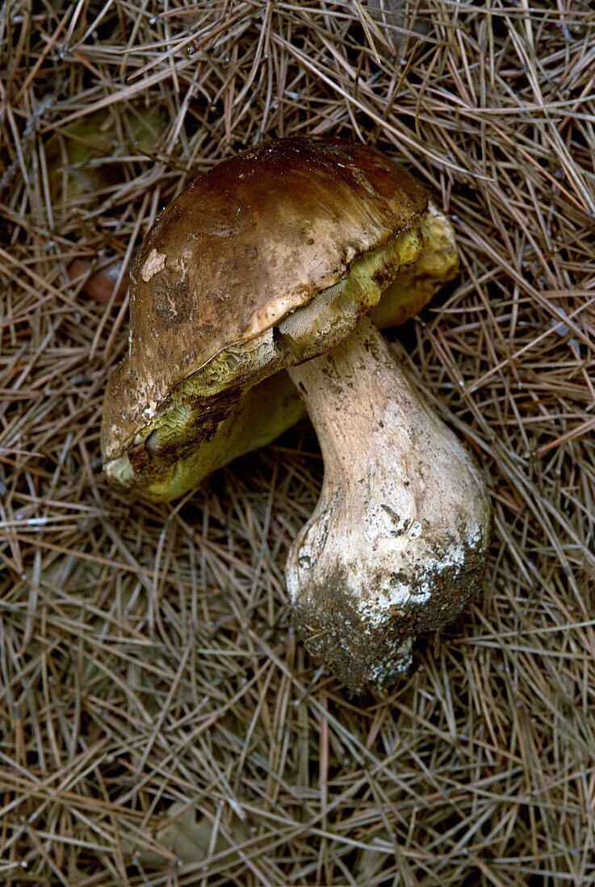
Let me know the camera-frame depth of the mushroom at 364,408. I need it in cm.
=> 27.0 centimetres
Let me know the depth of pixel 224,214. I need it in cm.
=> 23.2 centimetres
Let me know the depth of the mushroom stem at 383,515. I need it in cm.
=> 26.1 centimetres
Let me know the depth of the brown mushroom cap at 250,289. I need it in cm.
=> 22.1 centimetres
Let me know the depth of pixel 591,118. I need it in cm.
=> 27.6 centimetres
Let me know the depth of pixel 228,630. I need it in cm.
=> 33.2 centimetres
